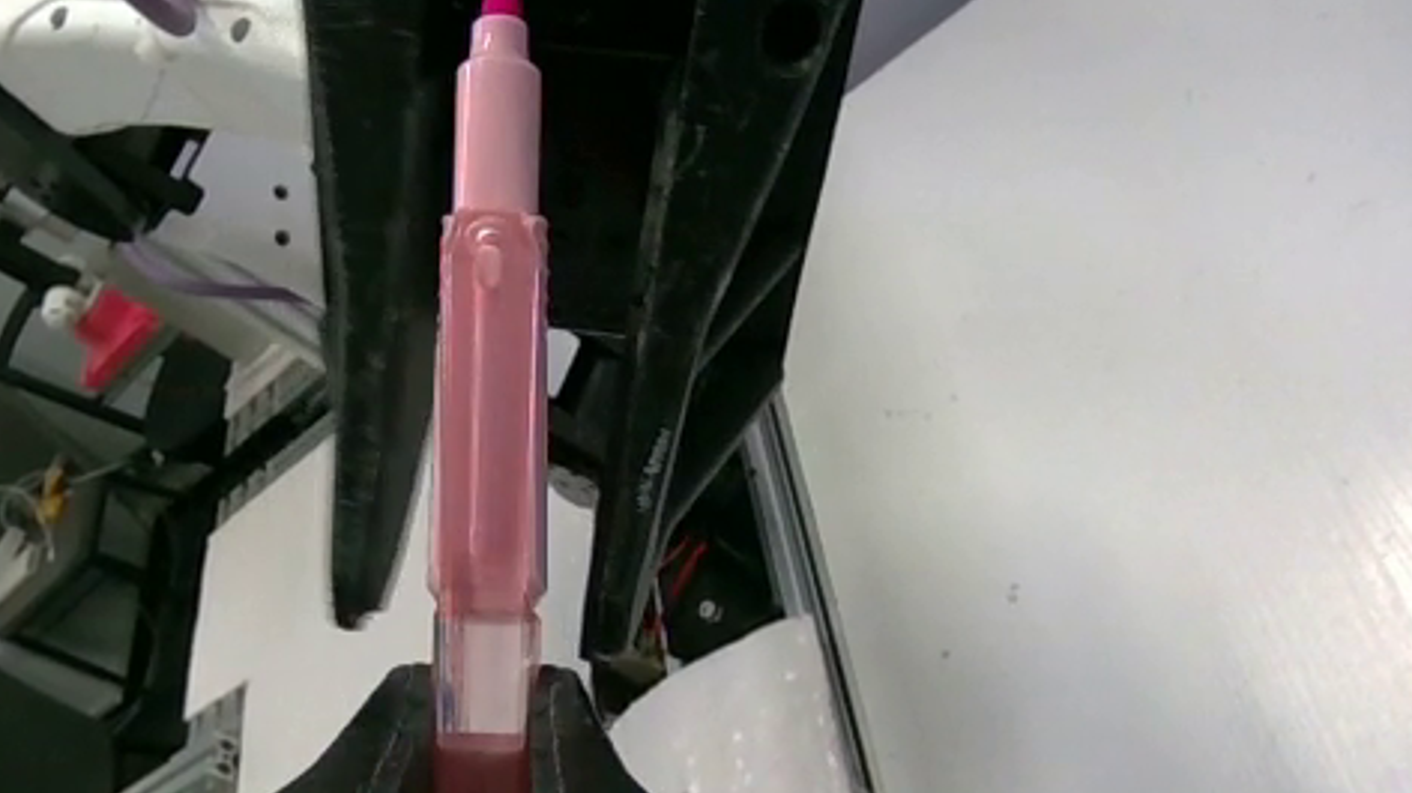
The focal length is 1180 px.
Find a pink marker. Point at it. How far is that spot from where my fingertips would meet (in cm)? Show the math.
Where the fingertips would meet: pixel (485, 690), depth: about 14.9 cm
Pink marker: pixel (489, 450), depth: about 13.6 cm
Forward = object depth - fingertip depth = 13.6 - 14.9 = -1.3 cm
Right of the fingertips: about 0.1 cm
Down from the fingertips: about -2.9 cm
Total distance = sqrt(forward^2 + right^2 + down^2) = sqrt((-1.3)^2 + 0.1^2 + (-2.9)^2) = 3.2 cm
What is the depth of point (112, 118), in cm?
41.8
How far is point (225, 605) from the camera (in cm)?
107.0
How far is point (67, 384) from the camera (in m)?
1.880
